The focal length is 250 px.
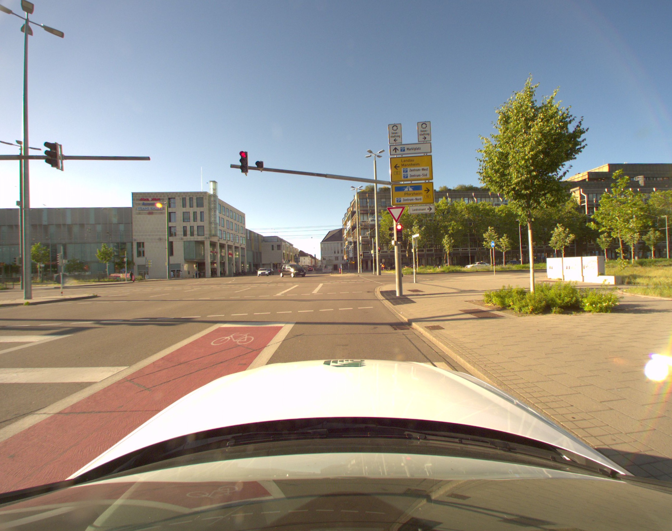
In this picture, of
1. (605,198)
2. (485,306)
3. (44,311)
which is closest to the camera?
(485,306)

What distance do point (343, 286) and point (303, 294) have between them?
518cm

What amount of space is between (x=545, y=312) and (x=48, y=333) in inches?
481

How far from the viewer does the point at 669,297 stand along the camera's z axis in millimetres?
7299

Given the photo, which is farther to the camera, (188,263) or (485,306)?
(188,263)

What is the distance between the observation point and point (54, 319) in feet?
25.1

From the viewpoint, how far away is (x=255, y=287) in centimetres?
1901

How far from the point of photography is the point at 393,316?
23.9 ft

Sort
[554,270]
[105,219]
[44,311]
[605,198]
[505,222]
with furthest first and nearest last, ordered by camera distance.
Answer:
[105,219], [505,222], [605,198], [554,270], [44,311]

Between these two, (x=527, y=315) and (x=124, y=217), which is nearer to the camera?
(x=527, y=315)

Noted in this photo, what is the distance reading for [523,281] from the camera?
51.6 feet

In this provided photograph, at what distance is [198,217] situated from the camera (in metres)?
61.9

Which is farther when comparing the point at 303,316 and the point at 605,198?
the point at 605,198

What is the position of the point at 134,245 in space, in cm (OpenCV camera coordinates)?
(-4956, -436, 6048)

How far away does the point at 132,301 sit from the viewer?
38.1 feet

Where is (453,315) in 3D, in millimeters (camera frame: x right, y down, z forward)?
(3048, 1377, 6808)

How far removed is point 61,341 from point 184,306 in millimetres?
4625

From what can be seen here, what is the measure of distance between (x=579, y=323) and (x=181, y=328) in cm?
902

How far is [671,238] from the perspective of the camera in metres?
72.2

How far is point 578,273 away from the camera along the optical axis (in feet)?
47.8

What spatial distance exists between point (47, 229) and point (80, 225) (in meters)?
7.31

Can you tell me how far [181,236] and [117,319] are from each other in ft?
208

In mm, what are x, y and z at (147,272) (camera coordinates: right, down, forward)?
(-46809, 2065, 60757)
